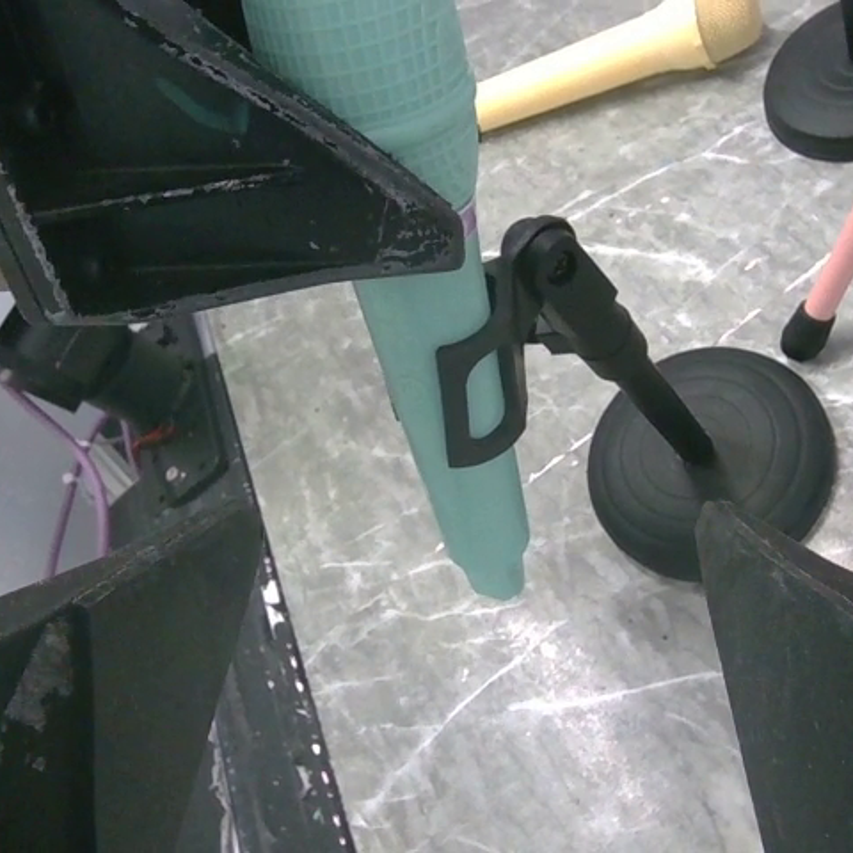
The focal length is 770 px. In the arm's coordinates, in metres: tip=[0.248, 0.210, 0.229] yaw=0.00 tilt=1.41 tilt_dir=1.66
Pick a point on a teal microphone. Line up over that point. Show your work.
Teal microphone: at (370, 54)
Going straight down, the gripper lands at: (742, 700)
Error right in the picture: about 0.004 m
Error up in the picture: about 0.076 m
Picture right, in the arm's axes = (cos(yaw), sin(yaw)) = (cos(0.00), sin(0.00)) = (1.000, 0.000)
Picture up, in the arm's axes = (-sin(yaw), cos(yaw)) = (0.000, 1.000)
Move = error right * picture right + error up * picture up = 0.004 * (1.000, 0.000) + 0.076 * (0.000, 1.000) = (0.004, 0.076) m
New position = tip + move = (0.248, 0.210) + (0.004, 0.076) = (0.252, 0.286) m
Distance to move = sqrt(0.004^2 + 0.076^2) = 0.076 m
Lined up to begin with (within 0.02 m)? 0.076 >= 0.02, so no
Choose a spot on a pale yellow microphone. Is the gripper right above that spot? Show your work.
Pale yellow microphone: at (631, 48)
Going straight down, the gripper lands at: (742, 700)
Error right in the picture: about -0.002 m
Error up in the picture: about 0.377 m
Picture right, in the arm's axes = (cos(yaw), sin(yaw)) = (cos(0.00), sin(0.00)) = (1.000, 0.000)
Picture up, in the arm's axes = (-sin(yaw), cos(yaw)) = (0.000, 1.000)
Move = error right * picture right + error up * picture up = -0.002 * (1.000, 0.000) + 0.377 * (0.000, 1.000) = (-0.002, 0.377) m
New position = tip + move = (0.248, 0.210) + (-0.002, 0.377) = (0.246, 0.587) m
Distance to move = sqrt((-0.002)^2 + 0.377^2) = 0.377 m
Lined up (within 0.02 m)? 0.377 >= 0.02, so no
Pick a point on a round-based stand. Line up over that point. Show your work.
Round-based stand: at (752, 400)
Going straight down, the gripper lands at: (742, 700)
Error right in the picture: about 0.028 m
Error up in the picture: about 0.127 m
Picture right, in the arm's axes = (cos(yaw), sin(yaw)) = (cos(0.00), sin(0.00)) = (1.000, 0.000)
Picture up, in the arm's axes = (-sin(yaw), cos(yaw)) = (0.000, 1.000)
Move = error right * picture right + error up * picture up = 0.028 * (1.000, 0.000) + 0.127 * (0.000, 1.000) = (0.028, 0.127) m
New position = tip + move = (0.248, 0.210) + (0.028, 0.127) = (0.276, 0.337) m
Distance to move = sqrt(0.028^2 + 0.127^2) = 0.130 m
Lined up to begin with (within 0.02 m)? 0.130 >= 0.02, so no
